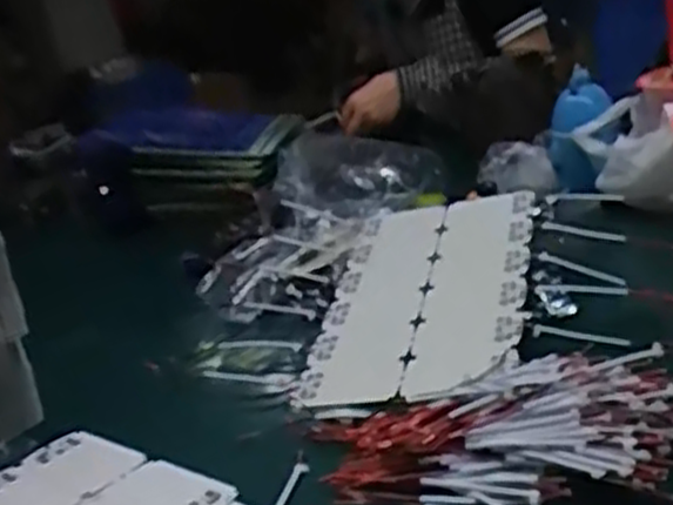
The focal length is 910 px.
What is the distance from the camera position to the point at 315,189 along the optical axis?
103.1 cm

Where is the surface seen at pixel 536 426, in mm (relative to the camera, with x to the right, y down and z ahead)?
(123, 107, 553)

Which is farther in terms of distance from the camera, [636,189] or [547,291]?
[636,189]

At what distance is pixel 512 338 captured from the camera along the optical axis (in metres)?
0.704

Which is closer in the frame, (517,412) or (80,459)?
(517,412)

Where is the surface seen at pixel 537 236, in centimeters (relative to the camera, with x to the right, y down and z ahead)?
(18.6, -1.5, 83.5)

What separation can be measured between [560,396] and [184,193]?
792mm

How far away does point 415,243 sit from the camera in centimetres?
86.6

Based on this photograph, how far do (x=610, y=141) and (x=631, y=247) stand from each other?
0.117 metres

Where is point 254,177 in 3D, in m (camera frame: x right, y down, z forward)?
(-0.112, -0.102, 1.248)

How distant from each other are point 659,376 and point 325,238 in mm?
479

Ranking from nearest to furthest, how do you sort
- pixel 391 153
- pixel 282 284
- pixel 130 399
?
1. pixel 130 399
2. pixel 282 284
3. pixel 391 153

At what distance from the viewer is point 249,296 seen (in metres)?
0.921

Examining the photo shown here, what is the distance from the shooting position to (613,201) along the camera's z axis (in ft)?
2.877

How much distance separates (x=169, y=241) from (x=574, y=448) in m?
0.880

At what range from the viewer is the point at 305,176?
1026mm

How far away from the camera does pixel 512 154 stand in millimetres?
1044

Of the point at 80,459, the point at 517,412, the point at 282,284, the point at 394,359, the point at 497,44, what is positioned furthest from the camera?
the point at 497,44

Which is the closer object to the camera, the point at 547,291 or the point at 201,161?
the point at 547,291

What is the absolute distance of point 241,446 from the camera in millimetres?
656

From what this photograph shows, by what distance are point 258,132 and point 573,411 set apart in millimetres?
843

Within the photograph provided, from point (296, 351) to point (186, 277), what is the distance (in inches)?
12.84

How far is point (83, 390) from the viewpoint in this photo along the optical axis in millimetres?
848
